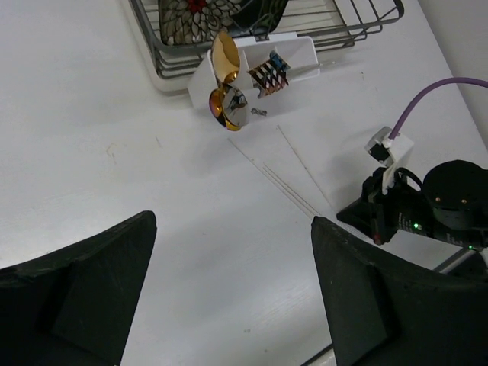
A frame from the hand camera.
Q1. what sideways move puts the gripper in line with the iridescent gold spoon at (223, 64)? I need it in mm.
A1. About 13 mm left.

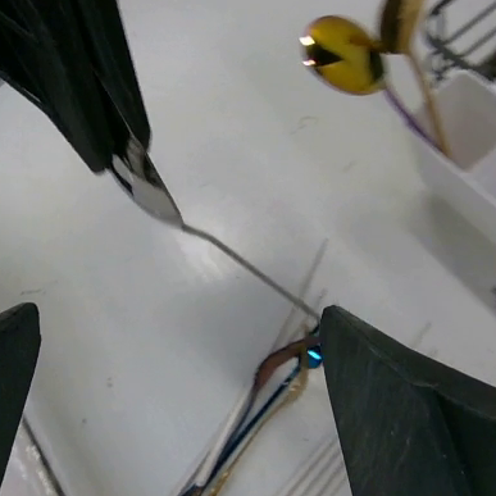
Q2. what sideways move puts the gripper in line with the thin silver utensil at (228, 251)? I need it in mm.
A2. About 33 mm right.

